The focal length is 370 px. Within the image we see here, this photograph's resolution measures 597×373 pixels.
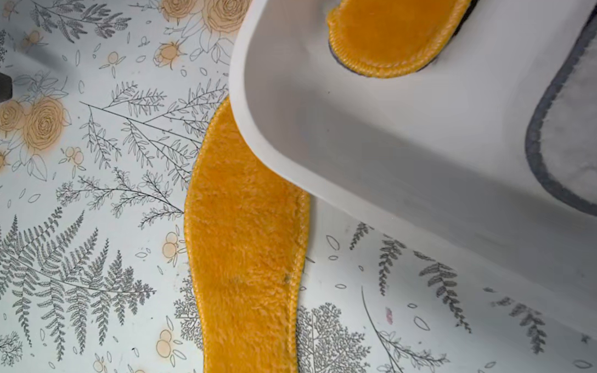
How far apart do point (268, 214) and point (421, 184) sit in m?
0.084

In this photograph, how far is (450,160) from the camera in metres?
0.216

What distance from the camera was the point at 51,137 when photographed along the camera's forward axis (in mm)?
265

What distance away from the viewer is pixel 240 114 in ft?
0.545

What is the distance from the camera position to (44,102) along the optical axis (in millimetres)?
273

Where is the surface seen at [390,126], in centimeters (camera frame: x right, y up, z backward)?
(4.9, 3.0, -22.5)

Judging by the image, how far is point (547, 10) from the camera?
22.1cm

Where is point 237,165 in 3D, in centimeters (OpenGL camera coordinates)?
(-4.0, 1.2, -23.1)

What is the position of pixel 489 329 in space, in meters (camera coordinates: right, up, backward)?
(0.092, -0.068, -0.203)

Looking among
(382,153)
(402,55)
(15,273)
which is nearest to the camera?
(402,55)

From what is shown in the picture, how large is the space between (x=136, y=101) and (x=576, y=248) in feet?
0.883

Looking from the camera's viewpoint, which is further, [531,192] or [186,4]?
[186,4]

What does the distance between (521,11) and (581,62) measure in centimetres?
3.9

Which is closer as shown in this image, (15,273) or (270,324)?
(270,324)

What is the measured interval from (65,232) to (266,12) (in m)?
0.205

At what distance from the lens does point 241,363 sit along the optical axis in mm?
206

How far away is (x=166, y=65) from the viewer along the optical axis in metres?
0.261

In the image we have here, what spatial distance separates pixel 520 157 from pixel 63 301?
294mm

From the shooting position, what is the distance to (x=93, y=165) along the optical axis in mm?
255

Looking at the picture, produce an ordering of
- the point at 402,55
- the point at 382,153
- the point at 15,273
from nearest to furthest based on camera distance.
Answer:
the point at 402,55
the point at 382,153
the point at 15,273

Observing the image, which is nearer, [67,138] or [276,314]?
[276,314]

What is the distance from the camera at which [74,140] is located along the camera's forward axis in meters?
0.261

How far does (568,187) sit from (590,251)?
3.2cm
